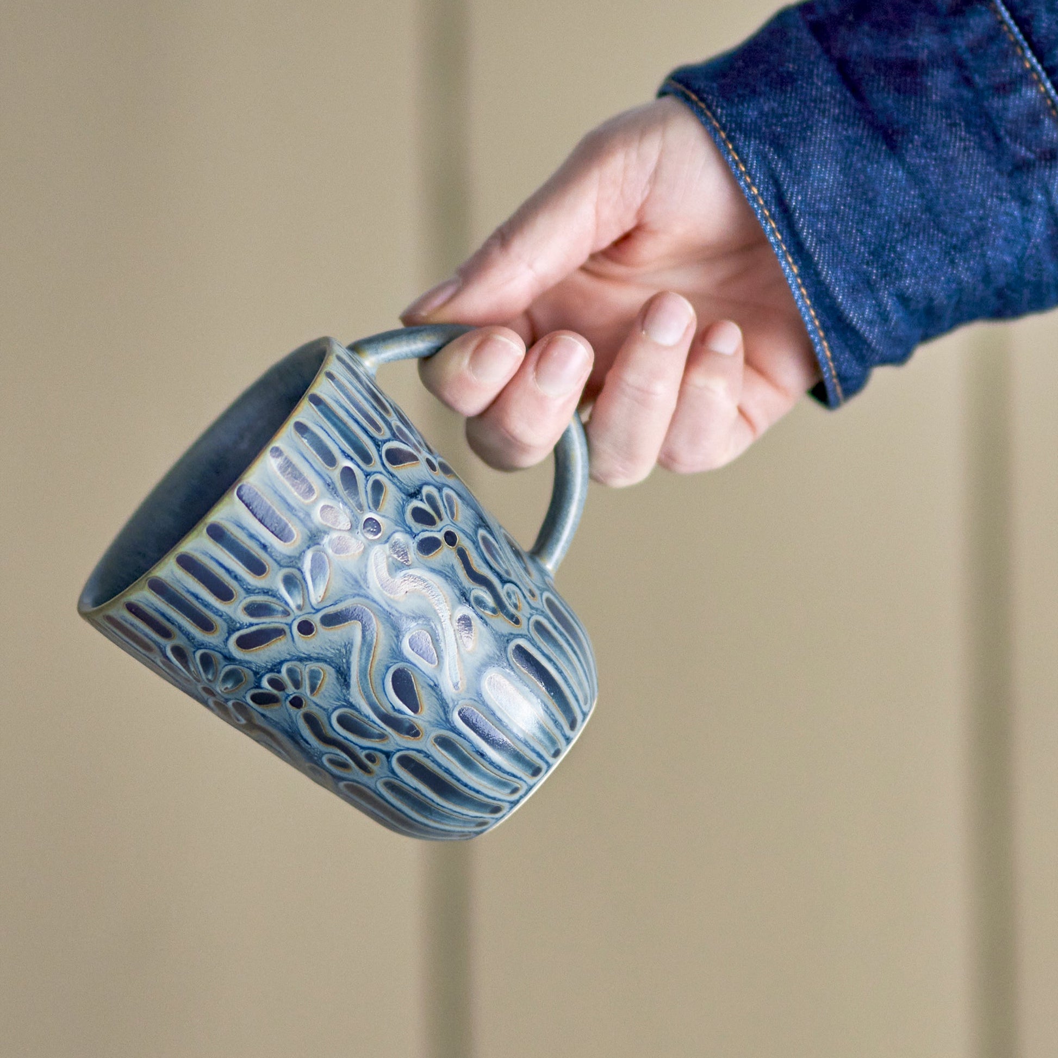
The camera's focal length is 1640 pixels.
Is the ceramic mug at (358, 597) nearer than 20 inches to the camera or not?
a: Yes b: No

a

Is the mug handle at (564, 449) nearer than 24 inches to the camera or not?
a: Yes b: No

a

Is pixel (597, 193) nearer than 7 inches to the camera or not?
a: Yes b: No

b

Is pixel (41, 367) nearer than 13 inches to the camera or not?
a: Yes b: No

b

